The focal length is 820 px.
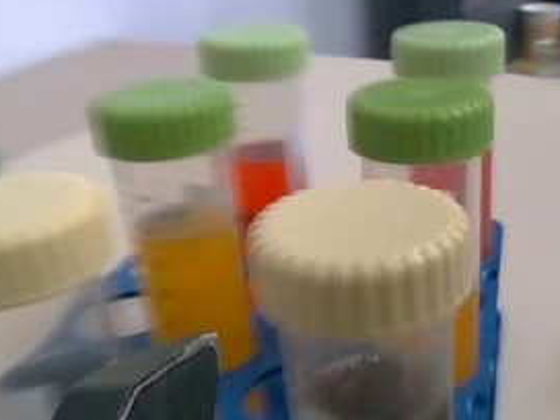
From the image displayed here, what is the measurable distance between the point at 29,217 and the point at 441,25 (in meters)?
0.165

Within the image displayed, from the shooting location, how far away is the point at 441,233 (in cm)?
12.9

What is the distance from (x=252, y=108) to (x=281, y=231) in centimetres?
13.7

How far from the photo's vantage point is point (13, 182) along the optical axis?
0.521ft

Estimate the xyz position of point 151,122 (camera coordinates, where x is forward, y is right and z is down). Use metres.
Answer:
(0.199, -0.030, -0.020)

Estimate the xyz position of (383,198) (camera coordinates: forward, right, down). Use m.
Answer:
(0.145, 0.019, -0.002)

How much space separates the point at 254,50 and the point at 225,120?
0.062m

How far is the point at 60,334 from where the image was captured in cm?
14.5

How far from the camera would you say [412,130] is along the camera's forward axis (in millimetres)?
183

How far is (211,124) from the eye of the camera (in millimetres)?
201

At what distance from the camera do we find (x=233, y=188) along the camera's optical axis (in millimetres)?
217

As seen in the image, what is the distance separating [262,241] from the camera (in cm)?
13.4

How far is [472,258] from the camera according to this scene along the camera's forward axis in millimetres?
133

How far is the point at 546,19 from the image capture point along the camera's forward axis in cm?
125.8

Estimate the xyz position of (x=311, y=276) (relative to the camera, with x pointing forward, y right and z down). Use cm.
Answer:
(12.4, 0.5, 1.0)

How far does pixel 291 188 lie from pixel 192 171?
81mm
